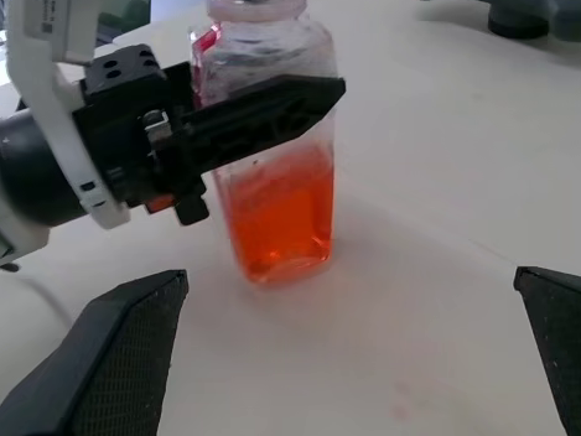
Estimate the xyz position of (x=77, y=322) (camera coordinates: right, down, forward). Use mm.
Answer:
(-33, 16, 75)

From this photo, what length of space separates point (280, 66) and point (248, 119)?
25 mm

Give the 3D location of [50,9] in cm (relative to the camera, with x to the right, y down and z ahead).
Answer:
(-7.4, -6.5, 15.5)

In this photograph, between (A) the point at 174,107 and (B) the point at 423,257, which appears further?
(B) the point at 423,257

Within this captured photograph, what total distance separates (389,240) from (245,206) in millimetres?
107

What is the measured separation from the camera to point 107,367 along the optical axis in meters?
0.066

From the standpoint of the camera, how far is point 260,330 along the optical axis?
265mm

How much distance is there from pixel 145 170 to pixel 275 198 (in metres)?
0.071

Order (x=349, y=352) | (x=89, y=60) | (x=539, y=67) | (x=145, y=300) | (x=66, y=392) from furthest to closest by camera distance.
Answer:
(x=539, y=67)
(x=349, y=352)
(x=89, y=60)
(x=145, y=300)
(x=66, y=392)

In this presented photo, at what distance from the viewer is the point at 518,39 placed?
0.488 meters

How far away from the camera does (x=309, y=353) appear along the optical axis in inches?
9.88

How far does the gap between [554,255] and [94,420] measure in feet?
0.918

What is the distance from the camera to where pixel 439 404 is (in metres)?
0.223

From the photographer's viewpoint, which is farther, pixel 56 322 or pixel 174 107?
pixel 56 322

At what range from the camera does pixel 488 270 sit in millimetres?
276

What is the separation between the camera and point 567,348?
82 millimetres

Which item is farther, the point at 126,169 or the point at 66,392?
the point at 126,169

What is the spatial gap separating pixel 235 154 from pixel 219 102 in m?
0.021

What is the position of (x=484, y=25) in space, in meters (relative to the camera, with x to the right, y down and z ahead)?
(0.207, -0.205, 0.521)

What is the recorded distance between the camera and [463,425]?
214mm

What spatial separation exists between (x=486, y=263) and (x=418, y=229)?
0.047m

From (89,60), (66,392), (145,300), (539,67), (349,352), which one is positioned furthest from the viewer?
(539,67)

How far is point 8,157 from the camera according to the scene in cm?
18.6
